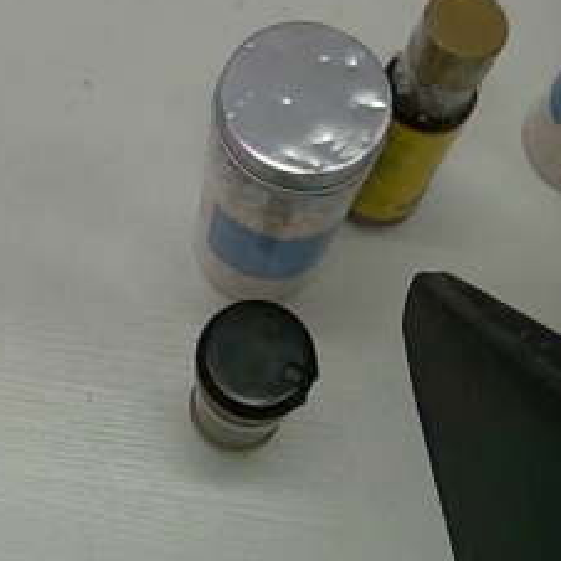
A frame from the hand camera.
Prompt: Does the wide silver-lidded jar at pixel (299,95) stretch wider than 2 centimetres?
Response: Yes.

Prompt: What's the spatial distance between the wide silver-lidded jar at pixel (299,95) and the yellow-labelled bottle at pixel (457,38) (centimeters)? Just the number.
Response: 5.7

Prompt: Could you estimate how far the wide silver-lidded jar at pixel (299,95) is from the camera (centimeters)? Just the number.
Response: 30.8

